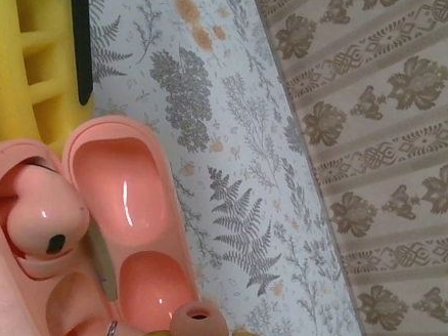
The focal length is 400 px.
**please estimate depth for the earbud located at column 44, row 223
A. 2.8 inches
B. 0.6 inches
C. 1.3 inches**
A. 2.8 inches

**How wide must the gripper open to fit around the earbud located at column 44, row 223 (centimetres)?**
1.9 centimetres

